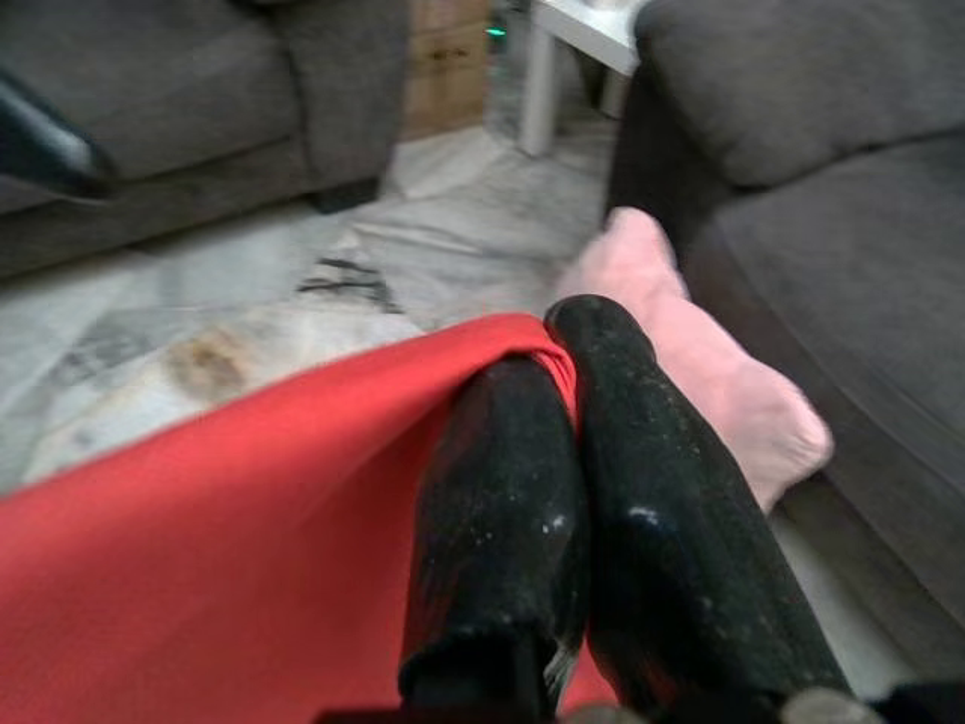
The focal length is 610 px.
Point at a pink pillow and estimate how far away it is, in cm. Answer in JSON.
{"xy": [765, 421], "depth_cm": 66.6}
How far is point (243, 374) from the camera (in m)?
1.006
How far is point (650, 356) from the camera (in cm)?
7.5
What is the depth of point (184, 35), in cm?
87.3
